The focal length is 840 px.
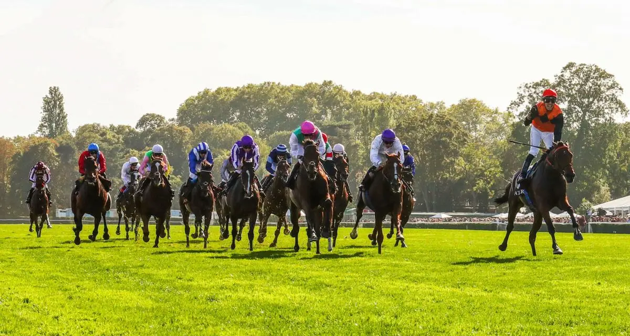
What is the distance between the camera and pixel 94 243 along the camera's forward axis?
1006 inches

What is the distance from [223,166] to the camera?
26.5 meters

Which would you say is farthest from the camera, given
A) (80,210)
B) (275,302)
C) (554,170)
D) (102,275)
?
(80,210)

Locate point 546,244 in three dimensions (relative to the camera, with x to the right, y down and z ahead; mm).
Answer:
(7072, 2336, 25719)

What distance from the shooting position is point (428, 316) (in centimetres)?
988

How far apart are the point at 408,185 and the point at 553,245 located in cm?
471

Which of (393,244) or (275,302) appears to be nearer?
(275,302)

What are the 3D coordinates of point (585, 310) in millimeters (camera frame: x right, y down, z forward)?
(3289, 1736, 10242)

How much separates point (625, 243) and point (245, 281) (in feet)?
58.5

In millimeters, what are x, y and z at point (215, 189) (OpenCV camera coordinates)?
(-3048, 651, 25766)

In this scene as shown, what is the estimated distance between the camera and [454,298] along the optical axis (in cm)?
1127

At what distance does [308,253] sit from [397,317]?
10072 mm

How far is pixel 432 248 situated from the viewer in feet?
75.2

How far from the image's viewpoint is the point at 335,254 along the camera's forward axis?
19141 mm

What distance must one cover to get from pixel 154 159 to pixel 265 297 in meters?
13.5

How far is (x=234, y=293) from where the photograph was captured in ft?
39.3

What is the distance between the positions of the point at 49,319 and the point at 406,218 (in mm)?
15812

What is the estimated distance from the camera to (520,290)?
12219 mm

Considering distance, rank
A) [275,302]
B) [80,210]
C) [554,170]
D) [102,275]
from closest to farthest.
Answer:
[275,302]
[102,275]
[554,170]
[80,210]

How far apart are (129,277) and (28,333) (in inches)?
206

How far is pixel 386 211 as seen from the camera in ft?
69.3

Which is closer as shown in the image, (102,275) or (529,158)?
(102,275)

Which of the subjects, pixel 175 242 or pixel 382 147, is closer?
pixel 382 147
